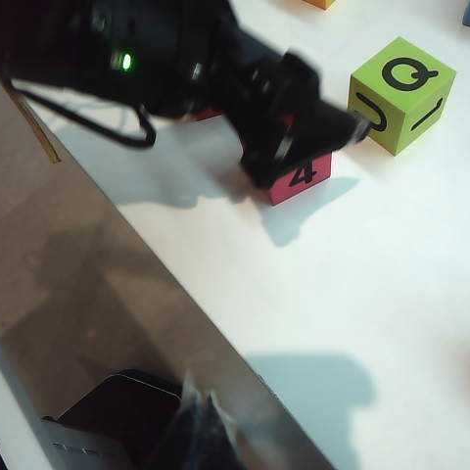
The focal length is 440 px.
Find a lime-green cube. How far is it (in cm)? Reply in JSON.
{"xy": [400, 88], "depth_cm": 30.9}
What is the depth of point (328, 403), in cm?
27.9
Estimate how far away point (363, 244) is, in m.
0.319
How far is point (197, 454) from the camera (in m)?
0.080
